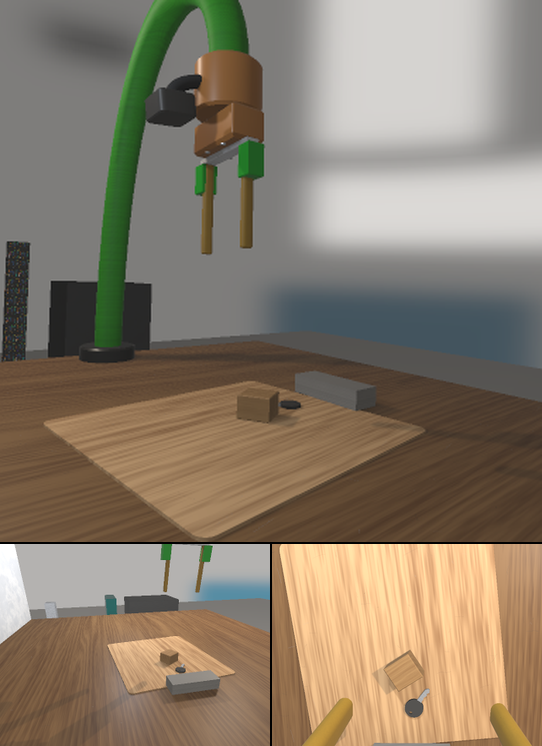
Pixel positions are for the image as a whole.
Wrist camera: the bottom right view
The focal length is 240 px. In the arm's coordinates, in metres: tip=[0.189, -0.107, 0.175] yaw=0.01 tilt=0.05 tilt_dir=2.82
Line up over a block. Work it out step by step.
Block: pixel (404, 670)
Spot straight below the gripper: (431, 646)
Error right in the image ≈ -0.030 m
Error up in the image ≈ -0.025 m
Image right, in the arm's axes = (cos(yaw), sin(yaw)) = (cos(0.01), sin(0.01)) = (1.000, 0.010)
Image up, in the arm's axes = (-sin(yaw), cos(yaw)) = (-0.010, 1.000)
Move = error right × image right + error up × image up = -0.030 × (1.000, 0.010) + (-0.025) × (-0.010, 1.000) = (-0.030, -0.025) m
Target = tip + move = (0.189, -0.107) + (-0.030, -0.025) = (0.159, -0.132) m
Distance to move = √((-0.030)² + (-0.025)²) = 0.039 m
Lined up before moving (within 0.02 m)? 0.039 ≥ 0.02, so no
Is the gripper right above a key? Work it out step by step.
Key: pixel (416, 705)
Spot straight below the gripper: (431, 646)
Error right in the image ≈ -0.017 m
Error up in the image ≈ -0.077 m
Image right, in the arm's axes = (cos(yaw), sin(yaw)) = (cos(0.01), sin(0.01)) = (1.000, 0.010)
Image up, in the arm's axes = (-sin(yaw), cos(yaw)) = (-0.010, 1.000)
Move = error right × image right + error up × image up = -0.017 × (1.000, 0.010) + (-0.077) × (-0.010, 1.000) = (-0.016, -0.077) m
Target = tip + move = (0.189, -0.107) + (-0.016, -0.077) = (0.173, -0.184) m
Distance to move = √((-0.016)² + (-0.077)²) = 0.079 m
Lined up (within 0.02 m)? 0.079 ≥ 0.02, so no
